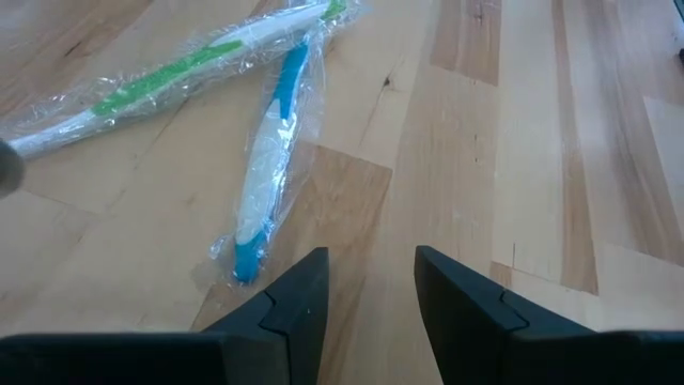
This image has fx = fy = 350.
Assess if pixel x=573, y=116 is at a larger distance from the camera than pixel x=378, y=303.
[A] Yes
[B] No
Answer: A
In terms of depth, which comes first from the camera: pixel x=82, y=326 or pixel x=309, y=197?
[A] pixel x=309, y=197
[B] pixel x=82, y=326
Answer: B
How much farther into the scene does pixel x=416, y=83 lie than pixel x=544, y=222?
[A] 0.6 inches
[B] 1.1 inches
[C] 0.3 inches
[D] 0.2 inches
Answer: B
Looking at this photo, what's the depth of pixel x=18, y=47?
[A] 3.6 inches
[B] 5.5 inches
Answer: B
